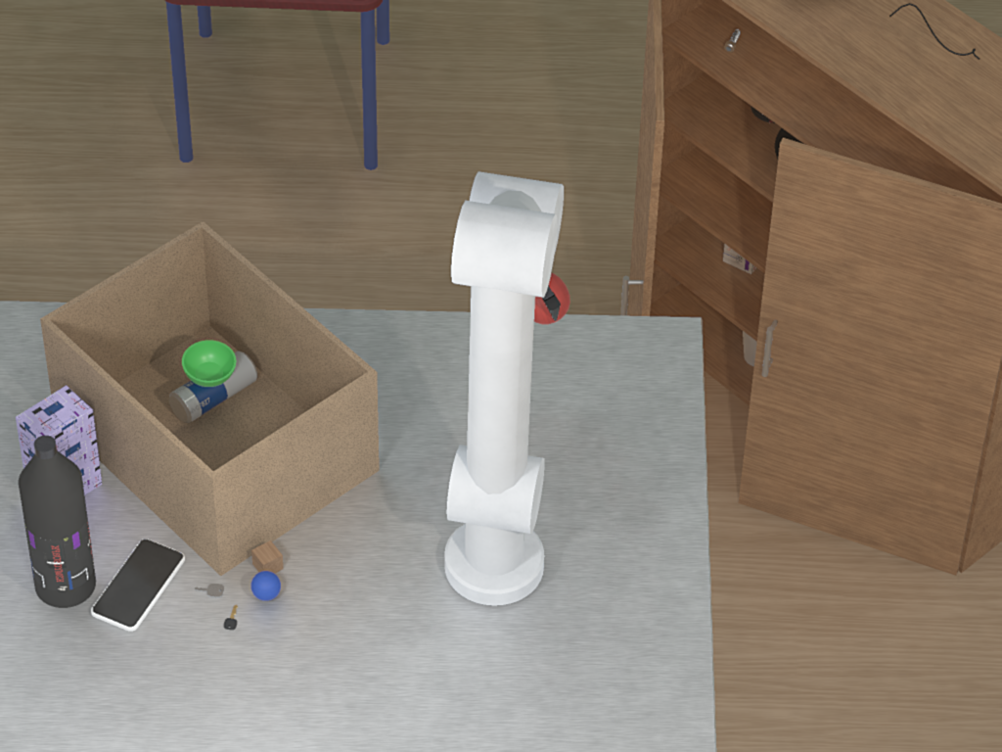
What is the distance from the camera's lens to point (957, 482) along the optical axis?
17.859 feet

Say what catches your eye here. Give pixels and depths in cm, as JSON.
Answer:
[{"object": "bowl", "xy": [208, 362], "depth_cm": 461.6}, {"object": "ball", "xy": [265, 586], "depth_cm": 436.7}]

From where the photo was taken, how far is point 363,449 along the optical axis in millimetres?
4496

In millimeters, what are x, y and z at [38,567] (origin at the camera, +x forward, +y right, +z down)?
(4328, -651, 269)

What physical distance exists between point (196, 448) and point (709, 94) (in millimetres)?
1492

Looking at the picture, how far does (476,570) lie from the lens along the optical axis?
173.08 inches

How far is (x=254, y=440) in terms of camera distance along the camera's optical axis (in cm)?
459.3

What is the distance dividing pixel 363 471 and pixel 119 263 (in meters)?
1.719

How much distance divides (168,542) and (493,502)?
519 millimetres

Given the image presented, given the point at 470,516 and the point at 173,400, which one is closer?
the point at 470,516

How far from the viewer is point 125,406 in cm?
437.4

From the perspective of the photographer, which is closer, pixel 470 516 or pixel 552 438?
pixel 470 516

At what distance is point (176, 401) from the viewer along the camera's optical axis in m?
4.587

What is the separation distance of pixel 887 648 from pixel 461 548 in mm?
1348

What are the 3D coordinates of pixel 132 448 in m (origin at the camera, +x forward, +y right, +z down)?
(4.437, -0.532, 0.105)

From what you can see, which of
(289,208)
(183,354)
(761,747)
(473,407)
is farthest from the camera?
(289,208)

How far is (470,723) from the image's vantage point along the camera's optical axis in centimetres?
426.3

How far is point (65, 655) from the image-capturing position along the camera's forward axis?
4328 millimetres
